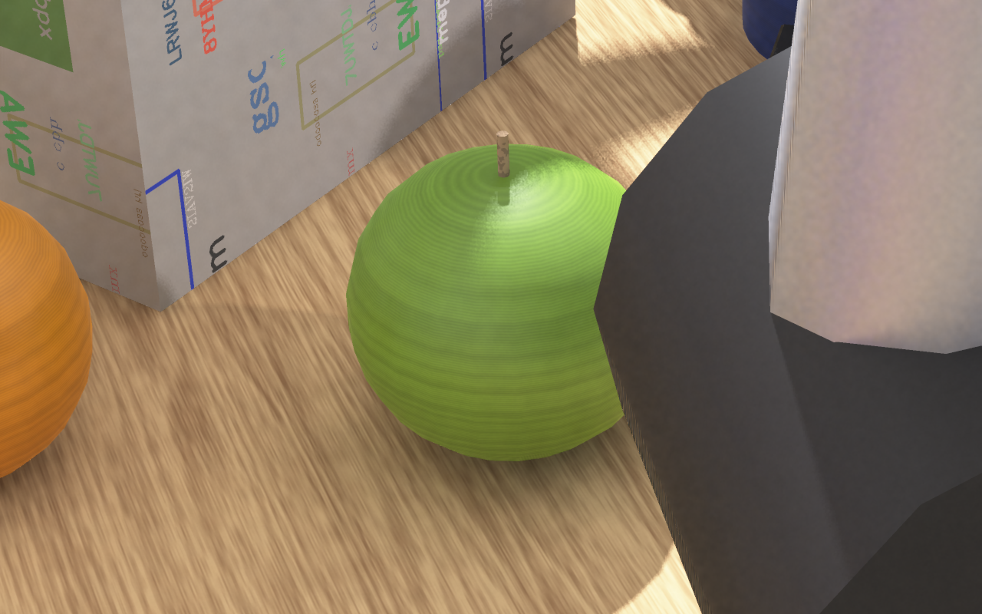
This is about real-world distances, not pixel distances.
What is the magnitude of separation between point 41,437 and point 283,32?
0.428 ft

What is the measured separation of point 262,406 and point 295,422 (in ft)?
0.034

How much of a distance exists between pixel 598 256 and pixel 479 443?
4.9 centimetres

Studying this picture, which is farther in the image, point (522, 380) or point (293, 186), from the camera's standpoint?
point (293, 186)

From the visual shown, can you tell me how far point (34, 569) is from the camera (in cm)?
57.9

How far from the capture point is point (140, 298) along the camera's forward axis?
0.658 metres

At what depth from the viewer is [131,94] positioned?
0.622 metres

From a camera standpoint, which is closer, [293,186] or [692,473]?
[692,473]

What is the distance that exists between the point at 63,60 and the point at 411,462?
12.7cm

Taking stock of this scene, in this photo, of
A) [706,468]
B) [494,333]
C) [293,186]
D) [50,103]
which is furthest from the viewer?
[293,186]

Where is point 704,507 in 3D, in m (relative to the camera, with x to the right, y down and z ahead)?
(0.029, 0.027, 0.366)

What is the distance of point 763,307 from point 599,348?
20.3 centimetres

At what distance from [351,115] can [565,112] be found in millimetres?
65

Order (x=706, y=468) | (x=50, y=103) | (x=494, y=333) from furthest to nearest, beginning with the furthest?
(x=50, y=103), (x=494, y=333), (x=706, y=468)

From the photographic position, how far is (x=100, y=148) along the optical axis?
639mm

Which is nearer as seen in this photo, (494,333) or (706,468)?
(706,468)

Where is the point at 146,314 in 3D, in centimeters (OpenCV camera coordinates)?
(-8.4, 0.2, 65.7)

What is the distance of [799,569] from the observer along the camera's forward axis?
0.334 m

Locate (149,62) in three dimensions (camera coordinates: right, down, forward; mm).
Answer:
(-79, -56, 622)

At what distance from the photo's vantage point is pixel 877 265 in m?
0.339

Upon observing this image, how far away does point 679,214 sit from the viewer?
394 millimetres

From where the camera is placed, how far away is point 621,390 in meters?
0.416

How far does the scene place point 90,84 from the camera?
0.629m
